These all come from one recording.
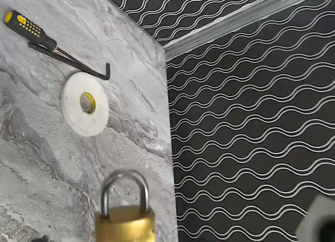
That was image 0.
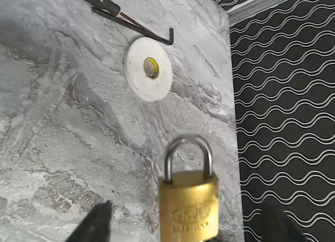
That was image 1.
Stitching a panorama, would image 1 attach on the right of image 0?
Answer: no
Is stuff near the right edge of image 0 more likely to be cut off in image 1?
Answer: yes
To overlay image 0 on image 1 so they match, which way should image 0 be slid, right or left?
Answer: right
